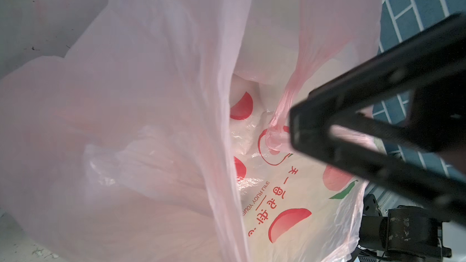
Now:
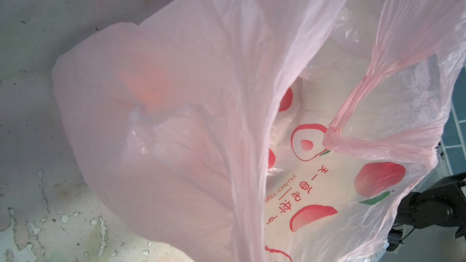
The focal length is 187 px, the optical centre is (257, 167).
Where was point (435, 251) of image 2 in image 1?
out of view
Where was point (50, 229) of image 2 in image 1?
out of view
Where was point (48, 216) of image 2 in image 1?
out of view
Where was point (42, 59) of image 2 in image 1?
out of view
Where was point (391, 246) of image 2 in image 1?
out of view
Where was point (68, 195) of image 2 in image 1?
out of view
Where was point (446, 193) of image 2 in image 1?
moved
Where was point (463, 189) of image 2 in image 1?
moved
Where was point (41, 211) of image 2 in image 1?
out of view
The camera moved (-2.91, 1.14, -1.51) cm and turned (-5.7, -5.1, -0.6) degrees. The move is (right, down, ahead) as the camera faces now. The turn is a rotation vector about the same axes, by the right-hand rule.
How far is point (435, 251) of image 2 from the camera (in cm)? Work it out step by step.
Same point in image 1: out of view, so can't triangulate
Estimated depth ≈ 51.4 cm
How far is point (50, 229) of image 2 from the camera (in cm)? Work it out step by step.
Same point in image 1: out of view, so can't triangulate
Estimated depth ≈ 19.7 cm
